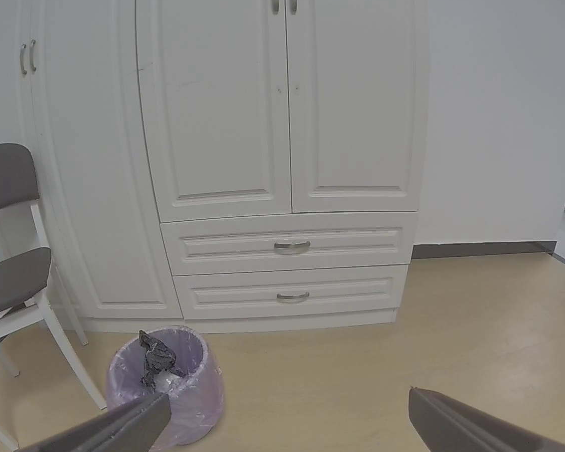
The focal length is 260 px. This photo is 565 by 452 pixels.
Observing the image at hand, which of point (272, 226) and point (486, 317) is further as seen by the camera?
point (486, 317)

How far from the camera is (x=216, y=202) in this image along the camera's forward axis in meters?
0.739

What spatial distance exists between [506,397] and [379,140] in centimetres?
86.3

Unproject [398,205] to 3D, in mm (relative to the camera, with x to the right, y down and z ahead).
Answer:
(353, -67, 760)

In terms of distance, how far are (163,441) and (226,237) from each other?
55.7 centimetres

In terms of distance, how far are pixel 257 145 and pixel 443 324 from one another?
94.2cm

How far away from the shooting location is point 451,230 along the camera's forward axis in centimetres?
138.2

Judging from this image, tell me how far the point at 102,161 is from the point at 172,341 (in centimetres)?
55.8

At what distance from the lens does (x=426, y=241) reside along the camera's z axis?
4.593 ft

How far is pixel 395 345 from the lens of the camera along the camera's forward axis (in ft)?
2.637

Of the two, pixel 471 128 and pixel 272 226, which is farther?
pixel 471 128

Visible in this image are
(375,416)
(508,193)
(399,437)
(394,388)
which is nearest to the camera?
(399,437)

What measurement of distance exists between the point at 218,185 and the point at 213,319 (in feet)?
1.561

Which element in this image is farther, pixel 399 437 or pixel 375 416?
pixel 375 416

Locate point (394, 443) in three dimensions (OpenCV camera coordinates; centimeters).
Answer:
(27.9, 52.2, 47.1)

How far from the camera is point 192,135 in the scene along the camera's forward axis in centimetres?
67.9

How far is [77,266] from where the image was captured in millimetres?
786

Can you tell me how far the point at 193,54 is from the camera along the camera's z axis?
24.05 inches

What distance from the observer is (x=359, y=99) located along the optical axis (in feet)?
2.181

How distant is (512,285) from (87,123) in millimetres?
1956

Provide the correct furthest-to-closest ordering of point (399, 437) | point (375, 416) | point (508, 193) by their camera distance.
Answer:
point (508, 193)
point (375, 416)
point (399, 437)

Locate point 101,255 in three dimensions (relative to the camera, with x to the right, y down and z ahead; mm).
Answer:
(-619, 83, 777)

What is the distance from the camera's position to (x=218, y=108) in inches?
26.02
